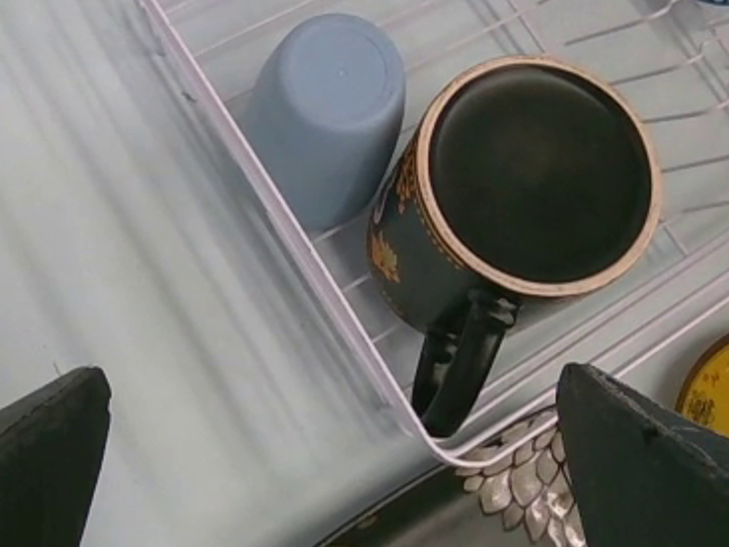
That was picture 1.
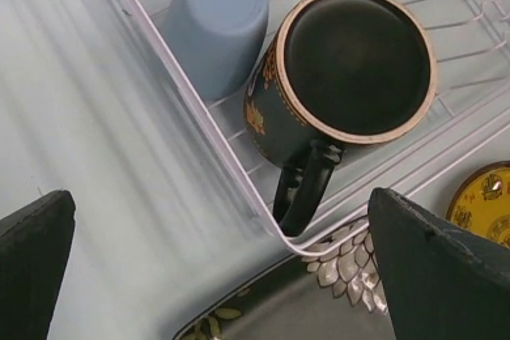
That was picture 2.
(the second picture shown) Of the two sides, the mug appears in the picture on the right.
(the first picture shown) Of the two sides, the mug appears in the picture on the right.
